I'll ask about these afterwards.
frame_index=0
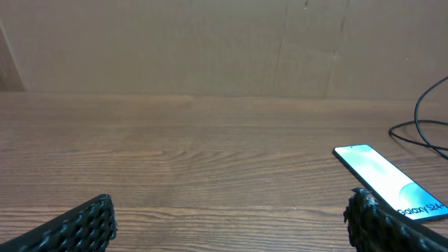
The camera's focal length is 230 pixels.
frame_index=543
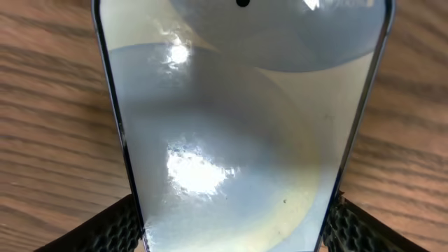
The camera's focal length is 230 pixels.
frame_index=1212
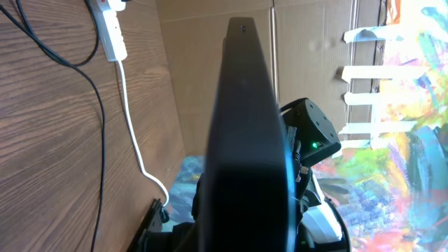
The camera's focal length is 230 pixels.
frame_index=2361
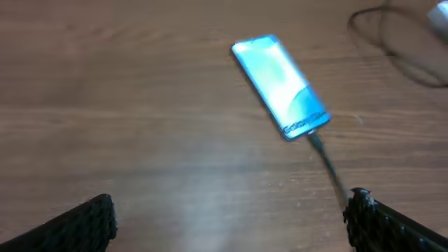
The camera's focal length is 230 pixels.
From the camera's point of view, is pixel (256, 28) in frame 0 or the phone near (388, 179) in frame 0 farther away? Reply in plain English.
Between the phone near (388, 179) in frame 0 and pixel (256, 28) in frame 0, the one lying at greater depth is pixel (256, 28) in frame 0.
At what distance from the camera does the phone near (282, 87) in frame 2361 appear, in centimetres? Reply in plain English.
Along the camera's viewing axis, the phone near (282, 87) in frame 2361 is 30.6 cm out.
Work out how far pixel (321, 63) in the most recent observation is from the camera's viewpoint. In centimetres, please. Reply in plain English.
Seen from the camera, pixel (321, 63) in the most recent observation lies at a depth of 35.6 cm.
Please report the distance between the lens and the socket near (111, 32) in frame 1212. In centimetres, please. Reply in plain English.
The socket near (111, 32) in frame 1212 has a depth from the camera of 49.3 cm.
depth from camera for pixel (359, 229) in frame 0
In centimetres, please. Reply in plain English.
The range from the camera to pixel (359, 229) in frame 0 is 8.7 cm.
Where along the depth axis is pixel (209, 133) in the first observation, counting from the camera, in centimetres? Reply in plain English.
From the lens, pixel (209, 133) in the first observation is about 45.5 cm away.
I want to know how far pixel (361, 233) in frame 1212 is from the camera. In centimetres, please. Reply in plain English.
The depth of pixel (361, 233) in frame 1212 is 118.5 cm.
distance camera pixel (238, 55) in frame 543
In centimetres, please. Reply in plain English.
Measured from the camera, pixel (238, 55) in frame 543 is 6.4 cm away.
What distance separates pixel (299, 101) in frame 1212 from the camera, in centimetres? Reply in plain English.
The depth of pixel (299, 101) in frame 1212 is 25.7 cm.
